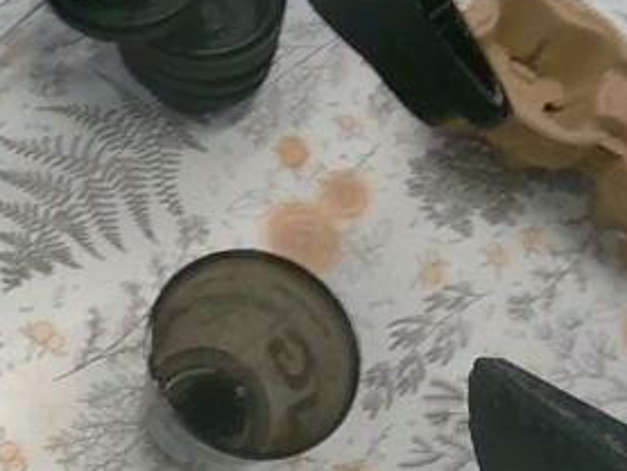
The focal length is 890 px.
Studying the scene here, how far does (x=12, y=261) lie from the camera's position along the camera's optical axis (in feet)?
1.41

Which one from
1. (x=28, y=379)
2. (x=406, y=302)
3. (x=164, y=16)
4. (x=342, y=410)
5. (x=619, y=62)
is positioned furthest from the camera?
(x=619, y=62)

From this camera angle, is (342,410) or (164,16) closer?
(342,410)

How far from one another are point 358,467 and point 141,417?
0.366ft

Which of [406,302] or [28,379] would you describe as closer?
[28,379]

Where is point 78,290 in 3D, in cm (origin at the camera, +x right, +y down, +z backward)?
(-11.8, 2.8, -43.5)

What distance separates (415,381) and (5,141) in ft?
0.83

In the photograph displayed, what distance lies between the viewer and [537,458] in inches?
4.81

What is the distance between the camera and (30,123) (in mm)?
470

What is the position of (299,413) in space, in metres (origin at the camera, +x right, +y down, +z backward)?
(-0.006, 0.078, -0.388)

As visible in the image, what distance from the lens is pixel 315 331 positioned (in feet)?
1.26

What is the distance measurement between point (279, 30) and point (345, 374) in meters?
0.21

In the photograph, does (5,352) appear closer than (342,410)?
No

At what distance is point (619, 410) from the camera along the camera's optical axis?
1.687ft

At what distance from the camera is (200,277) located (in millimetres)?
368

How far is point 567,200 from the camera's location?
57.5 centimetres

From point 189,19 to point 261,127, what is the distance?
0.09 metres

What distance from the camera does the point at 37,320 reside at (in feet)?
1.38

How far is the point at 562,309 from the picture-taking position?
0.53 metres

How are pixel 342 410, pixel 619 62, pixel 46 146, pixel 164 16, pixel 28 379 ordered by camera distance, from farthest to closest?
pixel 619 62 → pixel 46 146 → pixel 164 16 → pixel 28 379 → pixel 342 410

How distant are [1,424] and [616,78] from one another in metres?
0.40

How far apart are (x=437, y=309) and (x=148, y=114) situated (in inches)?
7.71

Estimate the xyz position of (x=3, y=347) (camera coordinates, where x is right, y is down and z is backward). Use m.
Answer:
(-0.148, 0.053, -0.409)
